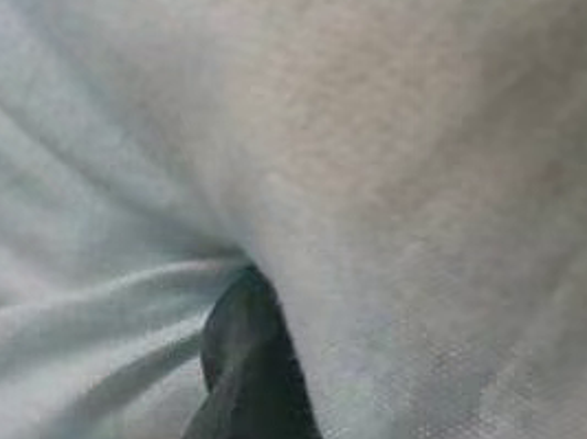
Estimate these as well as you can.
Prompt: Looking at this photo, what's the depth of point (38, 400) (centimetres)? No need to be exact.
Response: 12 cm

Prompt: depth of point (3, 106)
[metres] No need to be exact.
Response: 0.11 m

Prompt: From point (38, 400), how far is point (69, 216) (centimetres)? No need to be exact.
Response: 3 cm

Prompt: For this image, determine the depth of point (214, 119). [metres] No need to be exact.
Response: 0.07 m

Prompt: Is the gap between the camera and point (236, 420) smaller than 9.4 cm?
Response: yes

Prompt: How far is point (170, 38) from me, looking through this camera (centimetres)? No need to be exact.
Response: 7 cm

